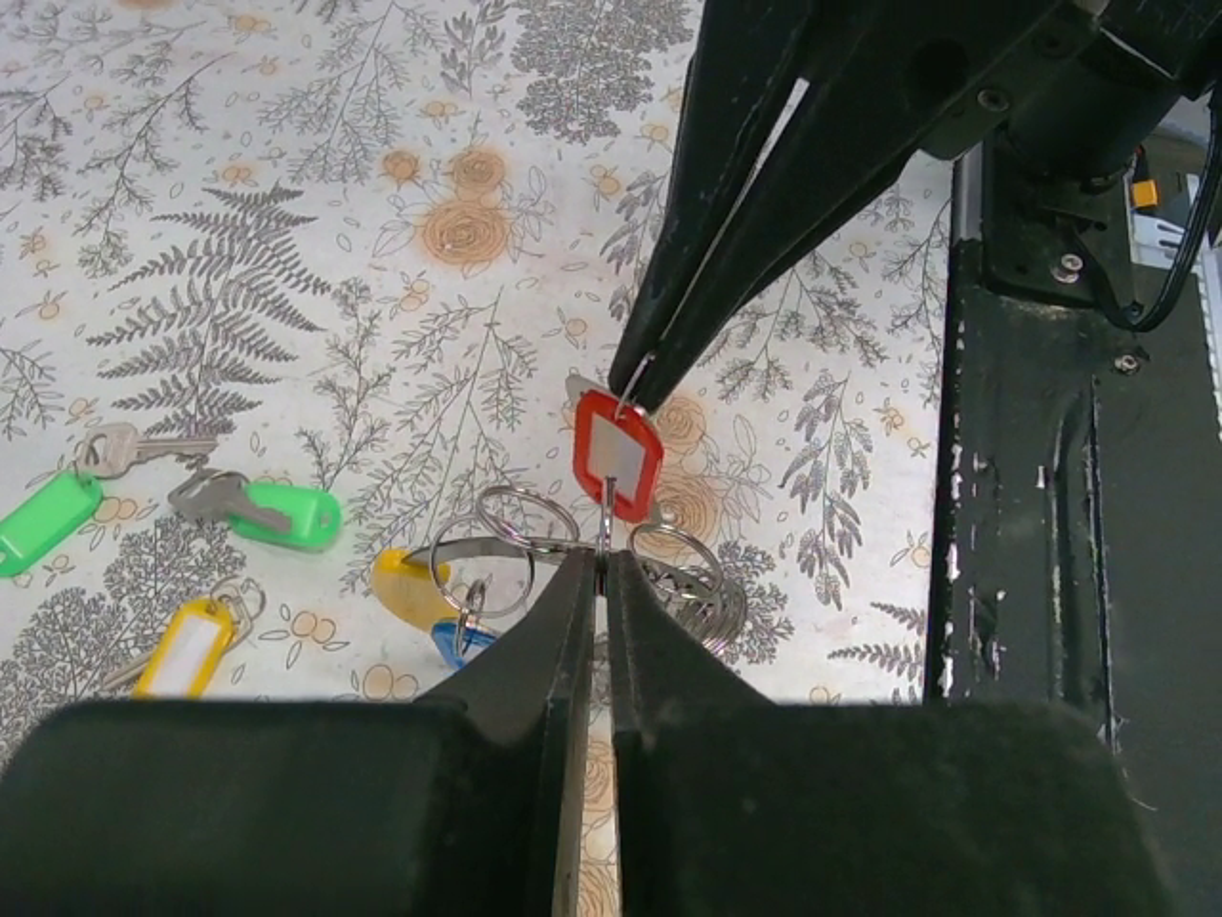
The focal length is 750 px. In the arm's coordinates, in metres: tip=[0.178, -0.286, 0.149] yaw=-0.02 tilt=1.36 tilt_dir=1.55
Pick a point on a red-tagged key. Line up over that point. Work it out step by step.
Red-tagged key: pixel (617, 447)
Spot straight below the gripper: (586, 694)
Gap right in the picture ~ 0.004 m
Gap up in the picture ~ 0.024 m
Picture right, in the arm's axes = (cos(yaw), sin(yaw)) = (cos(-0.02), sin(-0.02)) = (1.000, -0.020)
Picture up, in the arm's axes = (-sin(yaw), cos(yaw)) = (0.020, 1.000)
Move = gap right * picture right + gap up * picture up = 0.004 * (1.000, -0.020) + 0.024 * (0.020, 1.000) = (0.004, 0.024) m
Goal = tip + move = (0.178, -0.286) + (0.004, 0.024) = (0.182, -0.262) m
Distance to move = sqrt(0.004**2 + 0.024**2) = 0.024 m
Lined up before the move (within 0.02 m)? 0.024 >= 0.02, so no
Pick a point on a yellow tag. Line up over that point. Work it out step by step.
Yellow tag: pixel (188, 654)
Spot straight below the gripper: (586, 694)
Gap right in the picture ~ -0.142 m
Gap up in the picture ~ 0.011 m
Picture right, in the arm's axes = (cos(yaw), sin(yaw)) = (cos(-0.02), sin(-0.02)) = (1.000, -0.020)
Picture up, in the arm's axes = (-sin(yaw), cos(yaw)) = (0.020, 1.000)
Move = gap right * picture right + gap up * picture up = -0.142 * (1.000, -0.020) + 0.011 * (0.020, 1.000) = (-0.142, 0.014) m
Goal = tip + move = (0.178, -0.286) + (-0.142, 0.014) = (0.036, -0.272) m
Distance to move = sqrt((-0.142)**2 + 0.014**2) = 0.143 m
Lined up before the move (within 0.02 m)? 0.143 >= 0.02, so no
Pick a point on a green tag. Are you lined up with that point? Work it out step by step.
Green tag: pixel (65, 501)
Spot straight below the gripper: (586, 694)
Gap right in the picture ~ -0.203 m
Gap up in the picture ~ 0.068 m
Picture right, in the arm's axes = (cos(yaw), sin(yaw)) = (cos(-0.02), sin(-0.02)) = (1.000, -0.020)
Picture up, in the arm's axes = (-sin(yaw), cos(yaw)) = (0.020, 1.000)
Move = gap right * picture right + gap up * picture up = -0.203 * (1.000, -0.020) + 0.068 * (0.020, 1.000) = (-0.202, 0.072) m
Goal = tip + move = (0.178, -0.286) + (-0.202, 0.072) = (-0.024, -0.214) m
Distance to move = sqrt((-0.202)**2 + 0.072**2) = 0.214 m
Lined up (within 0.02 m)? 0.214 >= 0.02, so no
